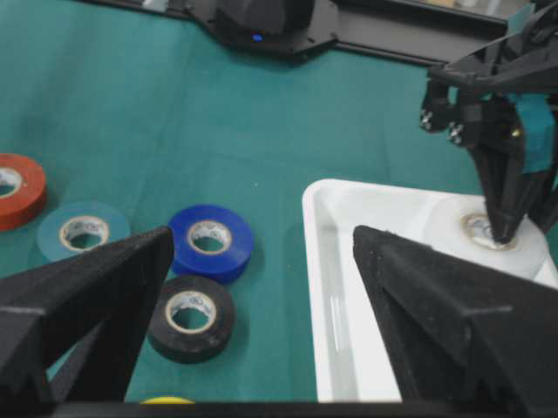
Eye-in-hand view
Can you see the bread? no
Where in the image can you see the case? (x=316, y=262)
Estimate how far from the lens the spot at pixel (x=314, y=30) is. 71.0 centimetres
